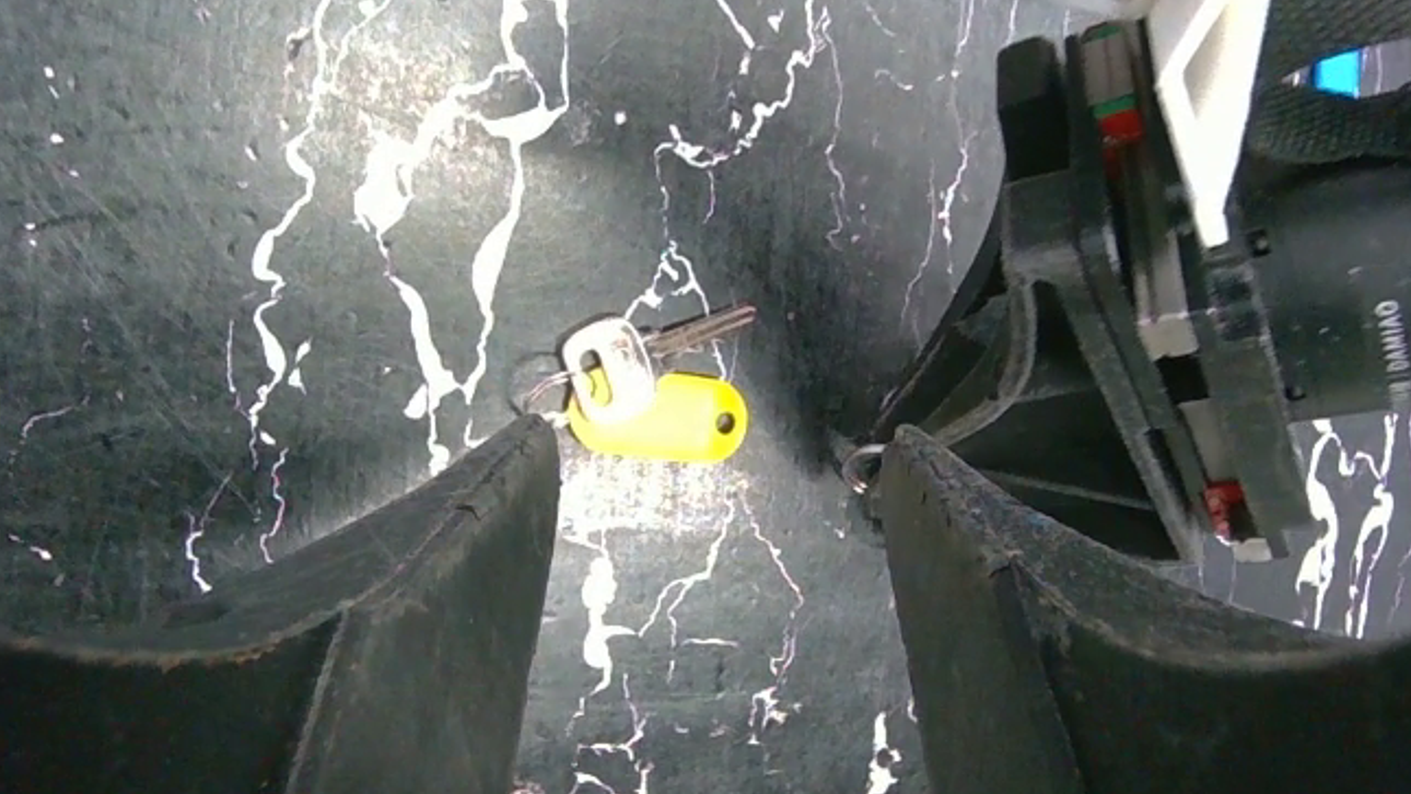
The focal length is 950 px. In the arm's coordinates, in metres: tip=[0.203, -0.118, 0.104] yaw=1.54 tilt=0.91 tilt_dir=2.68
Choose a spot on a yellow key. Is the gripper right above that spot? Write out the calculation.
Yellow key: at (661, 416)
Going straight down, the gripper lands at: (544, 377)
Error right in the image ≈ 0.028 m
Error up in the image ≈ -0.012 m
Image right, in the arm's axes = (cos(yaw), sin(yaw)) = (cos(1.54), sin(1.54)) = (0.031, 1.000)
Image up, in the arm's axes = (-sin(yaw), cos(yaw)) = (-1.000, 0.031)
Move = error right × image right + error up × image up = 0.028 × (0.031, 1.000) + (-0.012) × (-1.000, 0.031) = (0.013, 0.028) m
New position = tip + move = (0.203, -0.118) + (0.013, 0.028) = (0.216, -0.090) m
Distance to move = √(0.013² + 0.028²) = 0.031 m
Lined up (within 0.02 m)? 0.031 ≥ 0.02, so no
